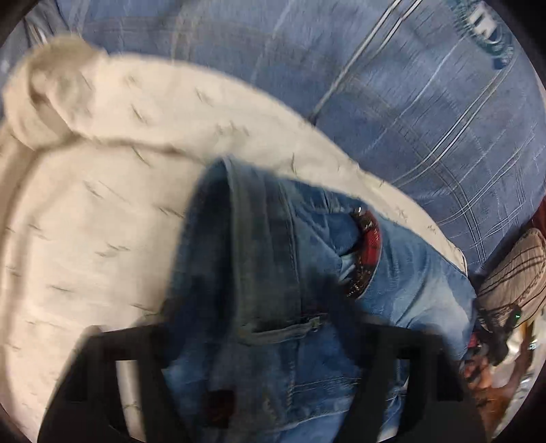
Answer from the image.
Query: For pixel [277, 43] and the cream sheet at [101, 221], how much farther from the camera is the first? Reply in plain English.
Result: Pixel [277, 43] is farther by 28mm.
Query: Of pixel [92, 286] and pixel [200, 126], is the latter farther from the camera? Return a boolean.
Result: True
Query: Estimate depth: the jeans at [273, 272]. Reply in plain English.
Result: Looks like 106mm.
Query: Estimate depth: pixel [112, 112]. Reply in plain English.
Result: 107mm.
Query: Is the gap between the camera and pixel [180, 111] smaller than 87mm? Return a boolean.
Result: False
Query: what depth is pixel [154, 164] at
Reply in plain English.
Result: It's roughly 125mm from the lens.
